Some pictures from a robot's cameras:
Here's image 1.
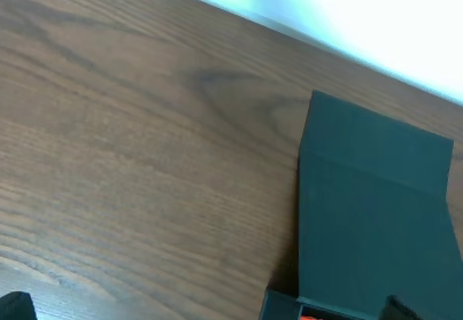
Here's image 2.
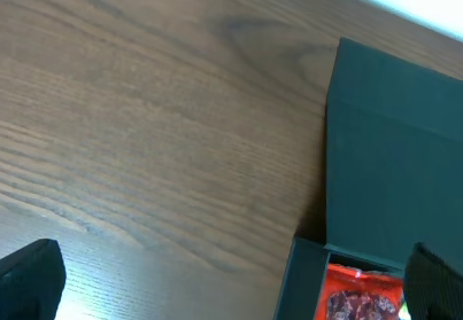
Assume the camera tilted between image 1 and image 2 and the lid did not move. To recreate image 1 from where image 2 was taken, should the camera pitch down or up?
Up

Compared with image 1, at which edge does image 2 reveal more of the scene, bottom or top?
Bottom

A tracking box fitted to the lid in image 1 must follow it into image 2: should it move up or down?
Up

